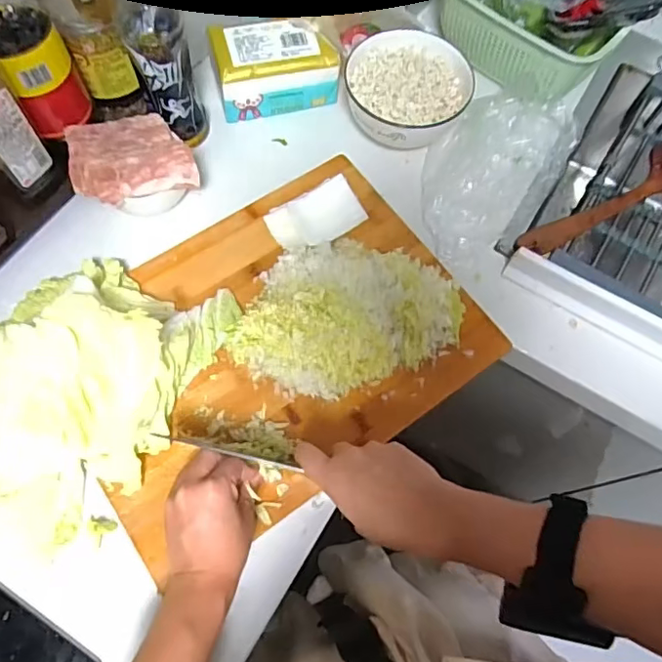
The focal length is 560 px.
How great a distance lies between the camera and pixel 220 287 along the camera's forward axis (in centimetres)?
60.1

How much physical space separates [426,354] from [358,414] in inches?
3.74

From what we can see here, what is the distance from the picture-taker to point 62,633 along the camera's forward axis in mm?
480

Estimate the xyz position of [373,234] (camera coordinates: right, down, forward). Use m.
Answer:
(0.048, -0.108, 0.628)

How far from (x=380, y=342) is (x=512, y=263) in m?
0.196

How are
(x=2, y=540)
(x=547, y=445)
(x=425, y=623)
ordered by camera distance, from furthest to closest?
1. (x=547, y=445)
2. (x=2, y=540)
3. (x=425, y=623)

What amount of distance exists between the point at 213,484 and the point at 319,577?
329 millimetres

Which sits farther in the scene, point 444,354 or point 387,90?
point 387,90

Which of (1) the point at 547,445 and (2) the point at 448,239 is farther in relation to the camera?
(1) the point at 547,445

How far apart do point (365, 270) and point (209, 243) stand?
0.588 feet

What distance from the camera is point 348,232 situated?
60.8cm

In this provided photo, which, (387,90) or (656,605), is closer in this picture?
(656,605)

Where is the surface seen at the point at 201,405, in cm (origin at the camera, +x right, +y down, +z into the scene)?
(-12.7, 7.4, 54.8)

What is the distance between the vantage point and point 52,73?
55.1 cm

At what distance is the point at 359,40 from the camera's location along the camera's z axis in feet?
2.192

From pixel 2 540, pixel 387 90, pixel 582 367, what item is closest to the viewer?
pixel 2 540

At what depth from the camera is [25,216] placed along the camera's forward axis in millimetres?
626

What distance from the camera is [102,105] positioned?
66.7 cm

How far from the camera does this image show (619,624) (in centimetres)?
31.1

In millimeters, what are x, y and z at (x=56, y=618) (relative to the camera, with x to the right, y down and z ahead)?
(-239, 250, 485)

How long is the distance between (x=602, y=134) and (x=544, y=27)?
1.075 feet

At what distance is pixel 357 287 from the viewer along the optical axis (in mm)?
563

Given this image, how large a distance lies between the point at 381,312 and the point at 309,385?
0.103m
